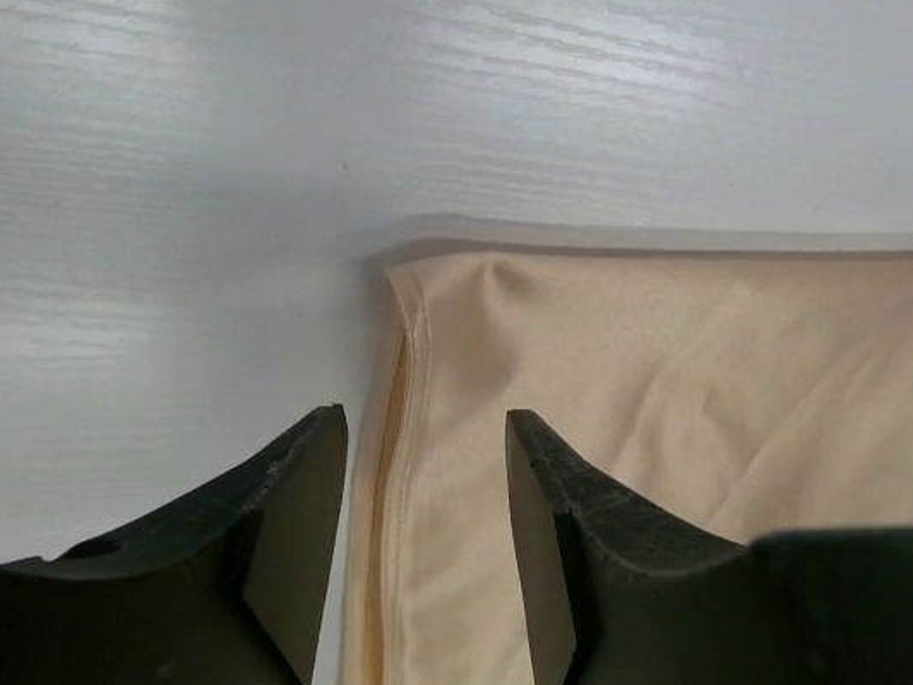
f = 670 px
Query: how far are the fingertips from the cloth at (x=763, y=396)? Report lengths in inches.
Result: 6.1 inches.
